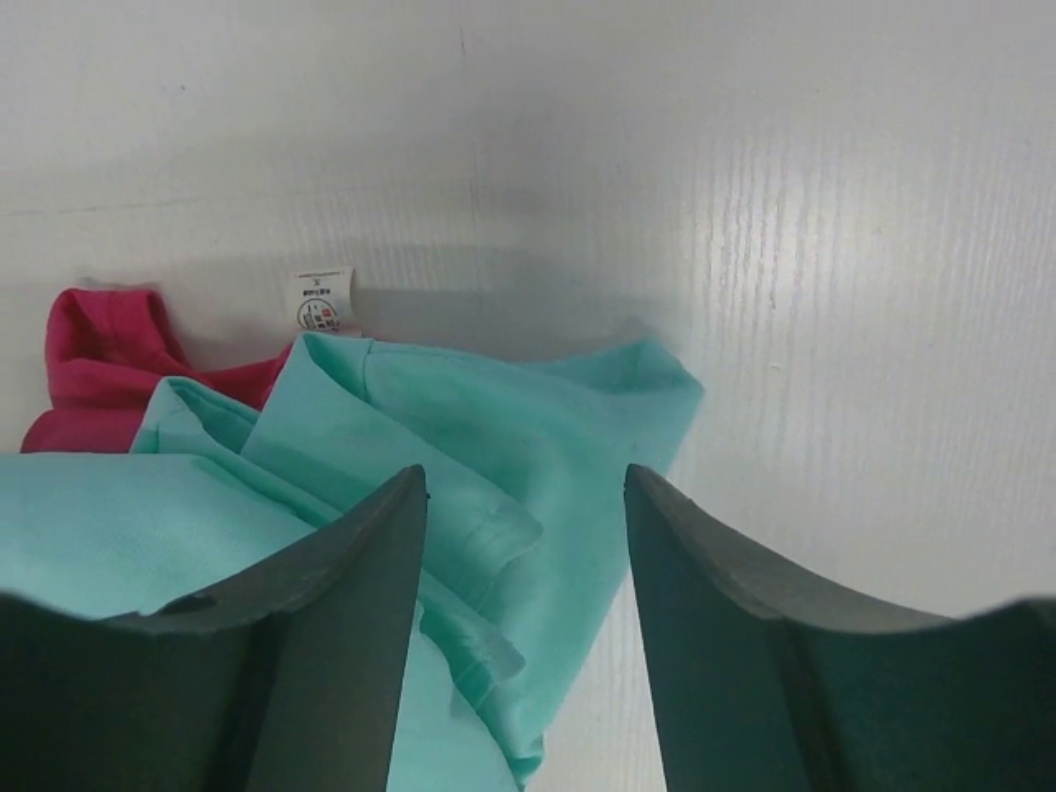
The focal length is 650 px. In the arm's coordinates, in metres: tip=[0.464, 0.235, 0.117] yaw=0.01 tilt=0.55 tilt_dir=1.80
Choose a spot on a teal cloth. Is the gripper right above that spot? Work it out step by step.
Teal cloth: pixel (525, 446)
Where the gripper would land: (547, 407)
Gap right in the image ≈ -0.007 m
Gap up in the image ≈ -0.013 m
Image right, in the arm's axes = (cos(yaw), sin(yaw)) = (cos(0.01), sin(0.01)) = (1.000, 0.010)
Image up, in the arm's axes = (-sin(yaw), cos(yaw)) = (-0.010, 1.000)
Move = gap right × image right + gap up × image up = -0.007 × (1.000, 0.010) + (-0.013) × (-0.010, 1.000) = (-0.007, -0.013) m
New position = tip + move = (0.464, 0.235) + (-0.007, -0.013) = (0.457, 0.222) m
Distance to move = √((-0.007)² + (-0.013)²) = 0.015 m
Lined up (within 0.02 m)? 0.015 < 0.02, so yes
